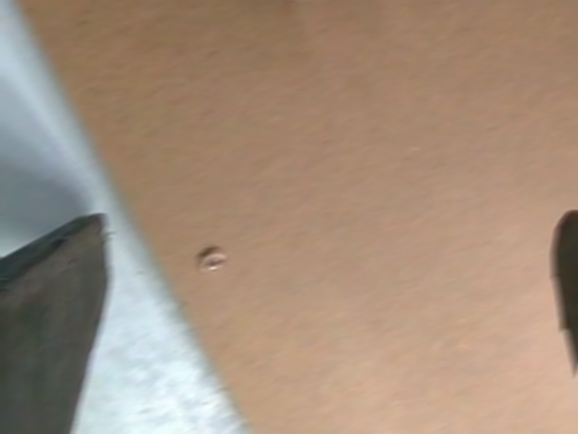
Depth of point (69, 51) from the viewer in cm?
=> 13.2
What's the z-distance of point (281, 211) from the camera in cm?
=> 16.7
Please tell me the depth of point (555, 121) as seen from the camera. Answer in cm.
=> 18.8
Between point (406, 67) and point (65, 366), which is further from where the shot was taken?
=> point (406, 67)
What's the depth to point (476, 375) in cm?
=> 22.2
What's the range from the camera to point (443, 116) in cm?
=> 17.3
